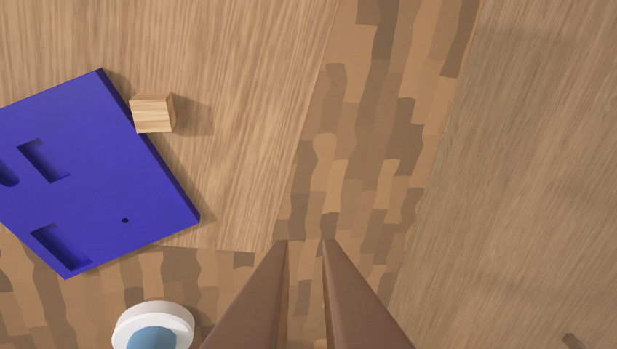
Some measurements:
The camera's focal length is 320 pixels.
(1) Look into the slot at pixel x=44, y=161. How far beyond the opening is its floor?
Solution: 8 millimeters
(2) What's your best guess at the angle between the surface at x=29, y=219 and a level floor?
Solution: 0 degrees
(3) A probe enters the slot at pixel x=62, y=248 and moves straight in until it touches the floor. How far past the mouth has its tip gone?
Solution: 10 millimeters
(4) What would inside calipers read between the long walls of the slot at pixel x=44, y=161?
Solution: 19 millimeters
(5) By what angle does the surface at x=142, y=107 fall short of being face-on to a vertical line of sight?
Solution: 0 degrees
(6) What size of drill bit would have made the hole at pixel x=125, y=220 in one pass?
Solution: 6 millimeters
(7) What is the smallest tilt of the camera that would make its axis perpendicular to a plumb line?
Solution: 60 degrees
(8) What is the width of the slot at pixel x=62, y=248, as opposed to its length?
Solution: 24 millimeters
